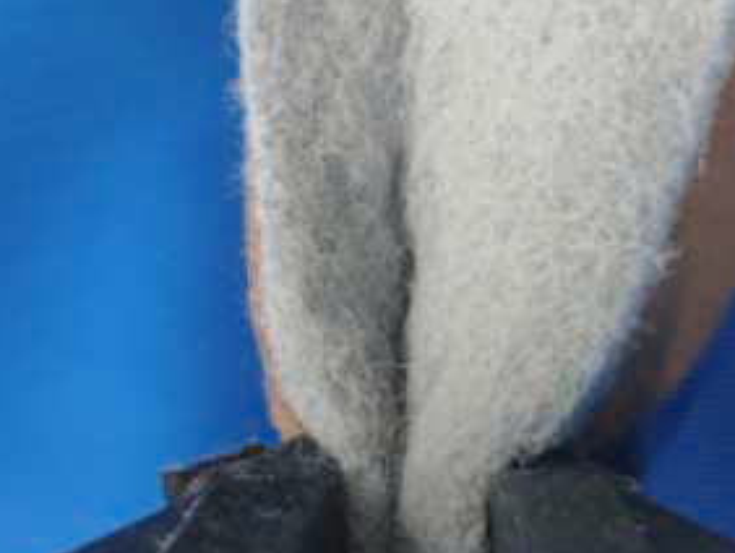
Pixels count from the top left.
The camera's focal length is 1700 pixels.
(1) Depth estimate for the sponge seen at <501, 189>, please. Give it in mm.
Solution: 150 millimetres
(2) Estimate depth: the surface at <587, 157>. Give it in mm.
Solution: 148 millimetres
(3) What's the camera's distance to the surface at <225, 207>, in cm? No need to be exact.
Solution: 19 centimetres
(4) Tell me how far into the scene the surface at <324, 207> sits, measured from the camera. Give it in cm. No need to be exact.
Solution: 15 centimetres
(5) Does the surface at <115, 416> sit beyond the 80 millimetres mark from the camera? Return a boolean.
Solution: True
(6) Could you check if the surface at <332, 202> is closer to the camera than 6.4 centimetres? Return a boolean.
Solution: False
